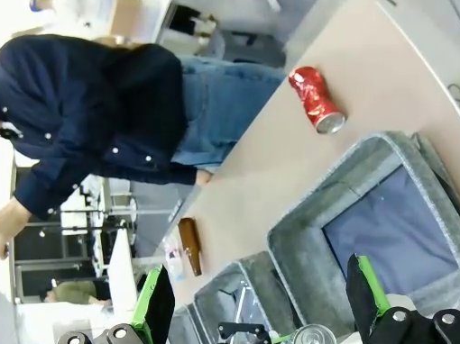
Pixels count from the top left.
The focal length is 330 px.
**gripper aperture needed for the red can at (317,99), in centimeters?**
Something like 5.1 cm.

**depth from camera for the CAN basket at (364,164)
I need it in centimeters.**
Approximately 42.4 cm.

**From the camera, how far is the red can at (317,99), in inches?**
Looks like 20.3 in.

